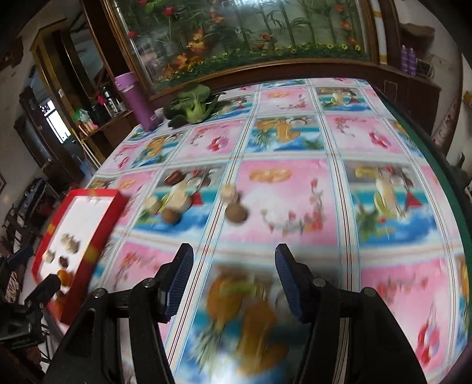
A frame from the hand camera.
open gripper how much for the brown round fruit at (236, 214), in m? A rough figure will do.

0.02 metres.

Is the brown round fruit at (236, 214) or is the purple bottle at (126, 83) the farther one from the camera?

The purple bottle.

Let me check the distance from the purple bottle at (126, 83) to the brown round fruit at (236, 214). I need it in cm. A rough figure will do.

50 centimetres.

